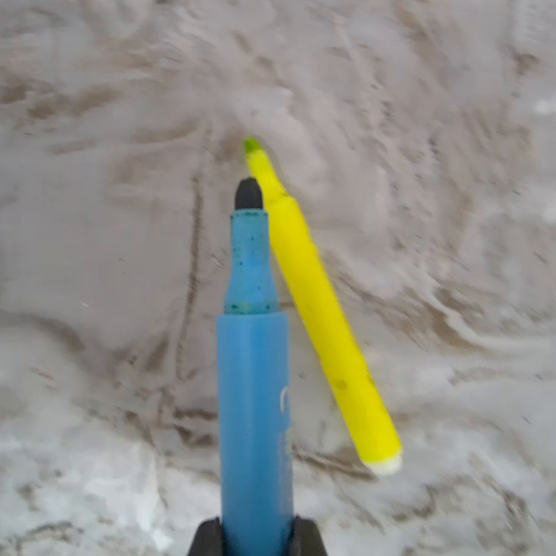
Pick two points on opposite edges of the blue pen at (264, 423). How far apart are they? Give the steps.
Real size: about 1.4 cm
Opposite edges: (219, 425), (289, 423)
Size in the image = sqrt((289 - 219)^2 + (425 - 423)^2) = 70 px
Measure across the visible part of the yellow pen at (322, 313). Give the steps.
Real size: about 12.4 cm
Opposite edges: (248, 137), (390, 474)
Size in the image = sqrt((390 - 248)^2 + (474 - 137)^2) = 366 px
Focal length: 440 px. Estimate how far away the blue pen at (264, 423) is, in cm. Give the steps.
Distance = focal length * real size / size in the image = 440 * 1.4 / 70 = 8.8 cm
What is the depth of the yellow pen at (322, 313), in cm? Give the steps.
Distance = focal length * real size / size in the image = 440 * 12.4 / 366 = 14.9 cm
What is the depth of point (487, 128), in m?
0.191
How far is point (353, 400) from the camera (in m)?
0.154
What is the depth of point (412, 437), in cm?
17.0
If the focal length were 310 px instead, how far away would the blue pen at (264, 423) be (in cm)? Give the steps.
Distance = focal length * real size / size in the image = 310 * 1.4 / 70 = 6.2 cm
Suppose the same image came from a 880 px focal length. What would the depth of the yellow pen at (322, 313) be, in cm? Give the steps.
Distance = focal length * real size / size in the image = 880 * 12.4 / 366 = 29.8 cm
